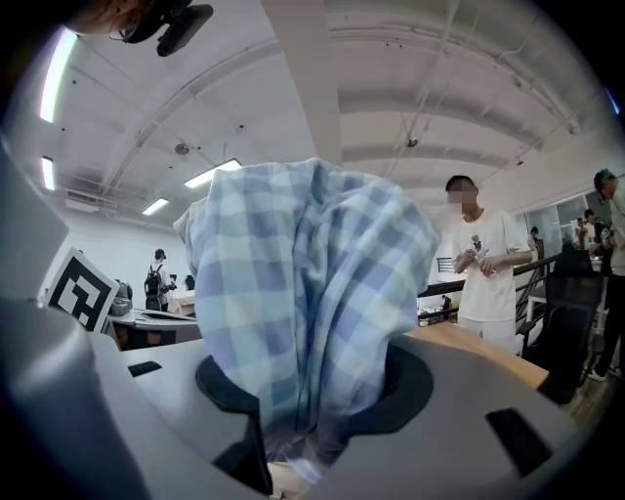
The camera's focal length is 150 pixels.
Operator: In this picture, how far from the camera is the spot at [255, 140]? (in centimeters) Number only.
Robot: 213.9
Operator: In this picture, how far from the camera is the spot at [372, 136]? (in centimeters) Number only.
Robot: 237.1
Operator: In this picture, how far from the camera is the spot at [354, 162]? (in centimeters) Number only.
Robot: 313.6
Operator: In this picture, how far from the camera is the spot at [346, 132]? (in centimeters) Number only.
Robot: 229.8
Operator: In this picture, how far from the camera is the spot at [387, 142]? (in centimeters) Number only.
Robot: 250.2
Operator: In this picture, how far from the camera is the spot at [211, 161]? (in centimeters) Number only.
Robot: 236.1
